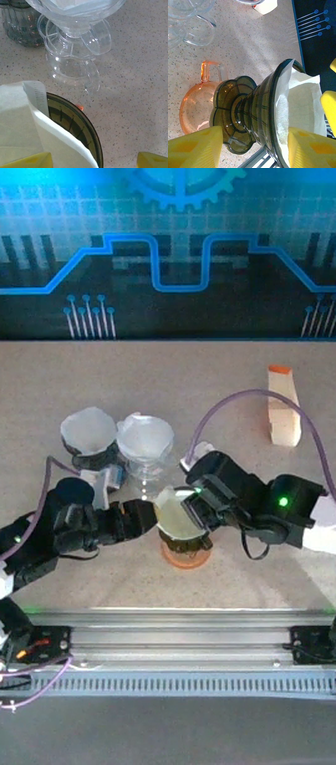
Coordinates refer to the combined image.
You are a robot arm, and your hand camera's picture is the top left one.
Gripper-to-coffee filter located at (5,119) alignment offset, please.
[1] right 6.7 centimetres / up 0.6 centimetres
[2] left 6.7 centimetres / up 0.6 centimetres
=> 2
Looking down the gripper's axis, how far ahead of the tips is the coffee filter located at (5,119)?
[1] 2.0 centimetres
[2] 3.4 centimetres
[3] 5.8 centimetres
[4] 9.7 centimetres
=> 2
